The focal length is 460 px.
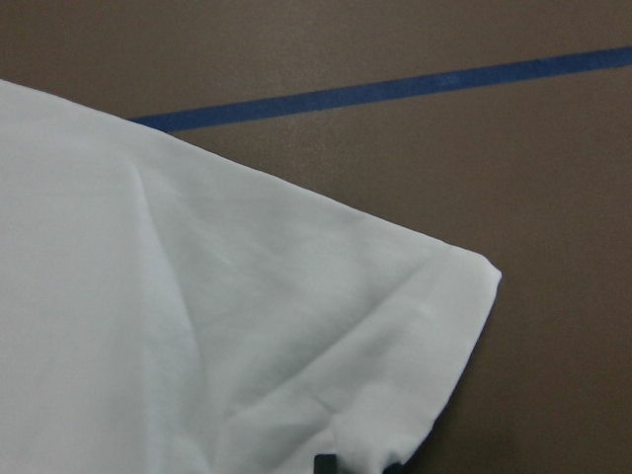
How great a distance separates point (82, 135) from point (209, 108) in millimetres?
57

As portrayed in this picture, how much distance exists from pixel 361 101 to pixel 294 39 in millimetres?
47

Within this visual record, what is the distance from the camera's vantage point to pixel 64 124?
0.20 meters

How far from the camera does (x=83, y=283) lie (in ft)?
0.59

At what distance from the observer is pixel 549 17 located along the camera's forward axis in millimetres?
217

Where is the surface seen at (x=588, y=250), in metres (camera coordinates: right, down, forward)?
(0.106, 0.006, 0.179)

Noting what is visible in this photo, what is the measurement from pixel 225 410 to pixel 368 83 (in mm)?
150

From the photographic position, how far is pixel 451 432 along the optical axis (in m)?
0.16

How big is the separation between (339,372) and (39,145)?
0.16m

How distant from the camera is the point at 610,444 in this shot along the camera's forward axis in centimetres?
15.6

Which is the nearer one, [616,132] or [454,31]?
[616,132]

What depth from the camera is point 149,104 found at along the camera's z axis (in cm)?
20.8

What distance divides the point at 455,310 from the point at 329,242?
54mm

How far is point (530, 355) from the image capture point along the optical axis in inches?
6.54

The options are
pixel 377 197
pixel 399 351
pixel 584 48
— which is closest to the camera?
pixel 399 351

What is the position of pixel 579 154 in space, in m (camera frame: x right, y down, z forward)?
(0.111, -0.034, 0.193)

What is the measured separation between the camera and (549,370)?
164 mm

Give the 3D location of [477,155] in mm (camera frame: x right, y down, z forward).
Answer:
(68, -34, 194)

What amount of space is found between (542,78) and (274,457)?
0.19m

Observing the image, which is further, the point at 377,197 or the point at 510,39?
the point at 510,39

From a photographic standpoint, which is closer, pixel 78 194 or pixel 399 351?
pixel 399 351

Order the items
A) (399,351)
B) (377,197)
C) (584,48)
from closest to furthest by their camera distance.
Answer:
(399,351)
(377,197)
(584,48)

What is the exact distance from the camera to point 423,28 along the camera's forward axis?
0.713 ft
